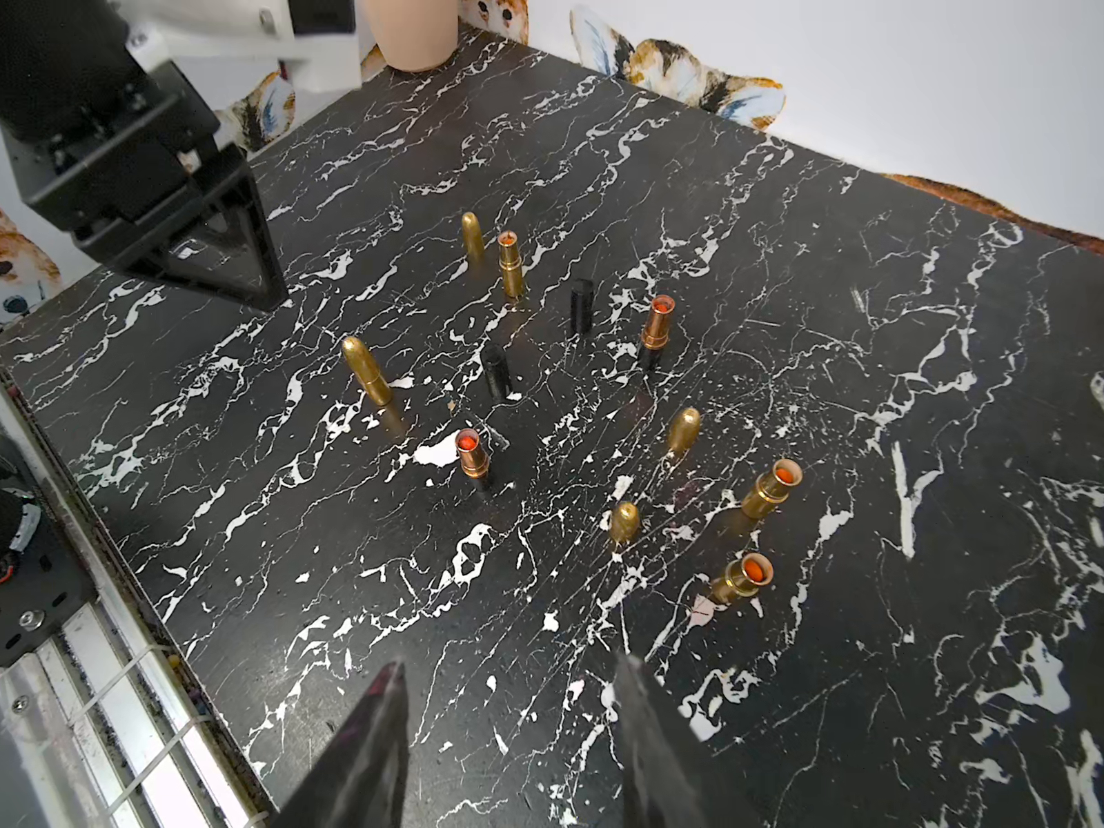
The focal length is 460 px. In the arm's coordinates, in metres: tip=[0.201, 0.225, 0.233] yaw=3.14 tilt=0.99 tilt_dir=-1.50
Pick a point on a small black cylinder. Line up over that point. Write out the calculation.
Small black cylinder: at (583, 288)
Where the gripper would land: (554, 698)
Offset right in the picture ≈ 0.035 m
Offset up in the picture ≈ 0.273 m
Picture right, in the arm's axes = (cos(yaw), sin(yaw)) = (cos(3.14), sin(3.14)) = (-1.000, 0.002)
Picture up, in the arm's axes = (-sin(yaw), cos(yaw)) = (-0.002, -1.000)
Move = offset right × picture right + offset up × picture up = 0.035 × (-1.000, 0.002) + 0.273 × (-0.002, -1.000) = (-0.036, -0.273) m
Goal = tip + move = (0.201, 0.225) + (-0.036, -0.273) = (0.165, -0.048) m
Distance to move = √((-0.036)² + (-0.273)²) = 0.275 m
Lined up before the move (within 0.02 m)? 0.275 ≥ 0.02, so no
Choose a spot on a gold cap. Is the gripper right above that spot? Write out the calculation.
Gold cap: at (357, 355)
Where the gripper would land: (554, 698)
Offset right in the picture ≈ -0.139 m
Offset up in the picture ≈ 0.210 m
Picture right, in the arm's axes = (cos(yaw), sin(yaw)) = (cos(3.14), sin(3.14)) = (-1.000, 0.002)
Picture up, in the arm's axes = (-sin(yaw), cos(yaw)) = (-0.002, -1.000)
Move = offset right × picture right + offset up × picture up = -0.139 × (-1.000, 0.002) + 0.210 × (-0.002, -1.000) = (0.139, -0.210) m
Goal = tip + move = (0.201, 0.225) + (0.139, -0.210) = (0.340, 0.015) m
Distance to move = √(0.139² + (-0.210)²) = 0.252 m
Lined up (within 0.02 m)? 0.252 ≥ 0.02, so no
